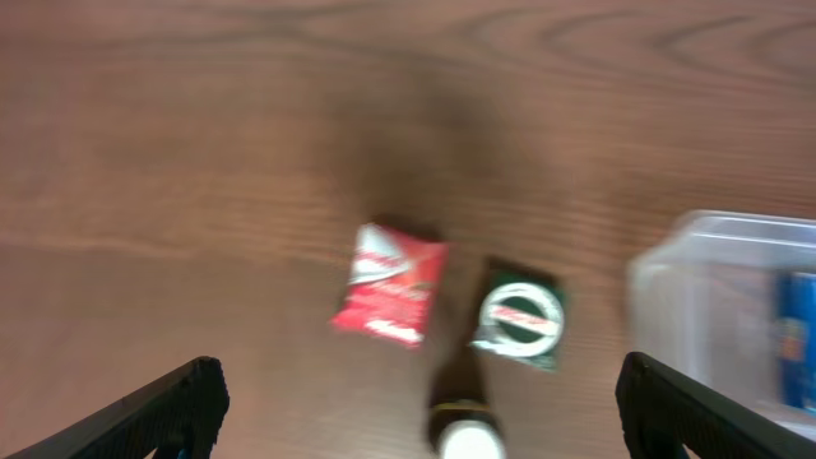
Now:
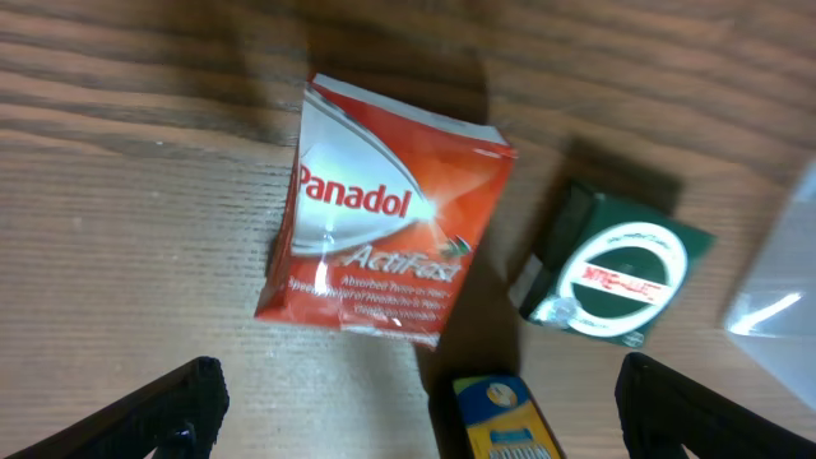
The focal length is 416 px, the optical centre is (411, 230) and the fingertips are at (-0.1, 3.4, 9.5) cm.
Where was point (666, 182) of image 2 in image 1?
[547, 277]
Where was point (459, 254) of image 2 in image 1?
[424, 287]
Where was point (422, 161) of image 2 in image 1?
[407, 247]
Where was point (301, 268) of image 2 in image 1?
[353, 289]
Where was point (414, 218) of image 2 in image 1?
[403, 269]
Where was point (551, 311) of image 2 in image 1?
[483, 336]
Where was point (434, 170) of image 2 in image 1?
[412, 250]
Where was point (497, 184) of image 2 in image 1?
[439, 257]
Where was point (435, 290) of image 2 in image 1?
[413, 305]
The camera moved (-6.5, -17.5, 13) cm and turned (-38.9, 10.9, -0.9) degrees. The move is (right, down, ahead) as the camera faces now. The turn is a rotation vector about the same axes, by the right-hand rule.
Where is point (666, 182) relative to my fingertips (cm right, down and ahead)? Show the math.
Match in image 1: (547, 277)
Lens distortion: small
Corrected for the turn = (547, 277) rotated by (38.9, -10.9, 0.9) degrees = (478, -28)
Parallax in y = -28 − 182 = -210 px
Pixels from centre = -28 − 230 = -258 px
Depth = (focal length × move down − pixels from centre × move ahead) ÷ parallax = (416 × (-17.5) − (-258) × 13) ÷ (-210) = (-7280 − (-3354)) ÷ (-210) = -3926 ÷ (-210) = 18.7 cm
Right of the camera = (x − centre x) × depth ÷ focal length = (666 − 411) × 18.7 ÷ 416 = 11.5 cm
Down from the camera = (y − centre y) × depth ÷ focal length = (182 − 230) × 18.7 ÷ 416 = -2.2 cm
Offset = (right, down, depth) − fingertips = (11.5, -2.2, 18.7) − (-0.1, 3.4, 9.5) = (11.6, -5.6, 9.2) cm
Between the fingers? no
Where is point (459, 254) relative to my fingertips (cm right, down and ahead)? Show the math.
Match in image 1: (424, 287)
Lens distortion: small
Corrected for the turn = (424, 287) rotated by (38.9, -10.9, 0.9) degrees = (338, -24)
Parallax in y = -24 − 254 = -278 px
Pixels from centre = -24 − 230 = -254 px
Depth = (focal length × move down − pixels from centre × move ahead) ÷ parallax = (416 × (-17.5) − (-254) × 13) ÷ (-278) = (-7280 − (-3302)) ÷ (-278) = -3978 ÷ (-278) = 14.3 cm
Right of the camera = (x − centre x) × depth ÷ focal length = (459 − 411) × 14.3 ÷ 416 = 1.7 cm
Down from the camera = (y − centre y) × depth ÷ focal length = (254 − 230) × 14.3 ÷ 416 = 0.8 cm
Offset = (right, down, depth) − fingertips = (1.7, 0.8, 14.3) − (-0.1, 3.4, 9.5) = (1.8, -2.6, 4.8) cm
Between the fingers? no
